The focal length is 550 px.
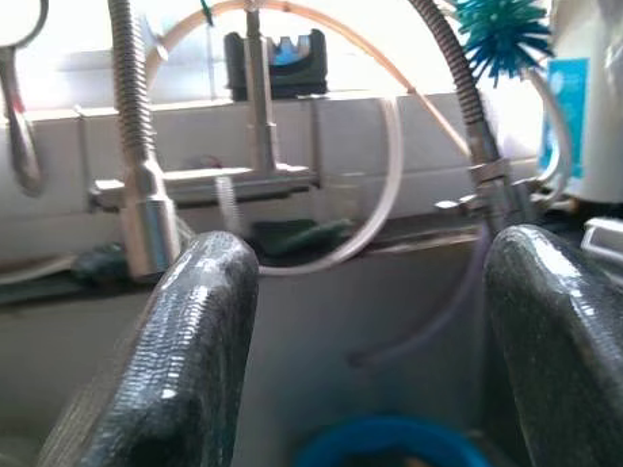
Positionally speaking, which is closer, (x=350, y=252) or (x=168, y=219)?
(x=168, y=219)

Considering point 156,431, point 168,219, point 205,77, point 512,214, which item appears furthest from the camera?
point 205,77

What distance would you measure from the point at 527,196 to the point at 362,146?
20.6 cm

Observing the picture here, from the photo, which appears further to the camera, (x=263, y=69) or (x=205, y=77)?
(x=205, y=77)

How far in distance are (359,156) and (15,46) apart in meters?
0.297

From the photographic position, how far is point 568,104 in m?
0.451

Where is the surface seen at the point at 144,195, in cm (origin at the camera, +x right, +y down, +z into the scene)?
(-7.3, -1.7, 23.8)

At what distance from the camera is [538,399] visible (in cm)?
7.8

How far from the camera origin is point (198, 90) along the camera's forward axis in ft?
1.586

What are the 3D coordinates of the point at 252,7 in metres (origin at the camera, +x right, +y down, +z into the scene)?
(-0.045, -0.174, 0.411)

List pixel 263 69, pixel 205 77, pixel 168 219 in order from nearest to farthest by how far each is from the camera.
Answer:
pixel 168 219 → pixel 263 69 → pixel 205 77

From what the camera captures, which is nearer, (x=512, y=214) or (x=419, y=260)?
(x=512, y=214)

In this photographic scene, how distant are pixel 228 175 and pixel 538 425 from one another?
0.380m

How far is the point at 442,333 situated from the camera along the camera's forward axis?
510 millimetres

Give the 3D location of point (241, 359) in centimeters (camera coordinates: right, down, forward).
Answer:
(-1.2, 2.1, 9.2)

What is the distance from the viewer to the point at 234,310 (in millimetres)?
83

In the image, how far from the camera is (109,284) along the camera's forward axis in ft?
1.387

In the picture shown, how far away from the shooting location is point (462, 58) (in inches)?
12.57

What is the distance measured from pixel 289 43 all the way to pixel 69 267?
268 mm

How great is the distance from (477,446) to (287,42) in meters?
0.423

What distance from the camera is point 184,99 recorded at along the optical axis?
0.481 meters

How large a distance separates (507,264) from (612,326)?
0.095 ft

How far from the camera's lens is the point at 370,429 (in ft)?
1.622
